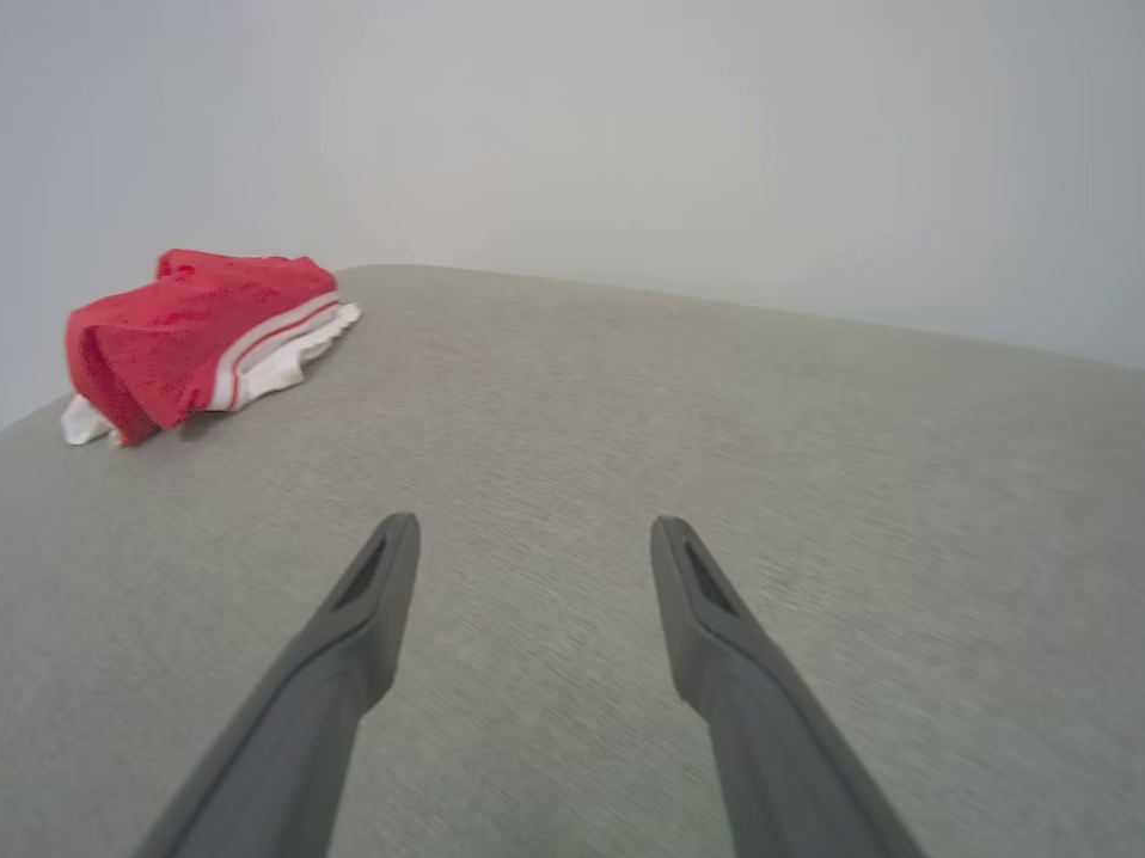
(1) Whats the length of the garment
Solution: 18 cm.
